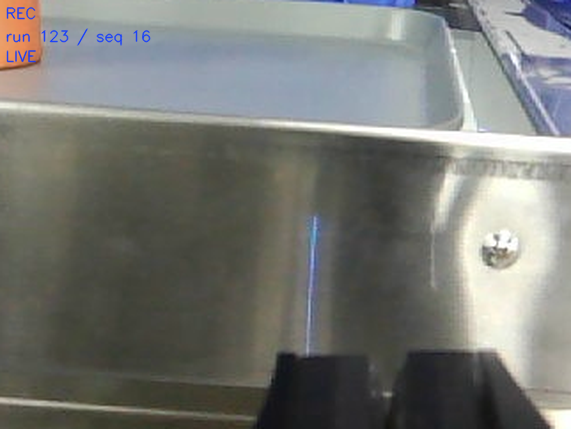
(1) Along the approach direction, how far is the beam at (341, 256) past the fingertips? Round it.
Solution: About 9 cm.
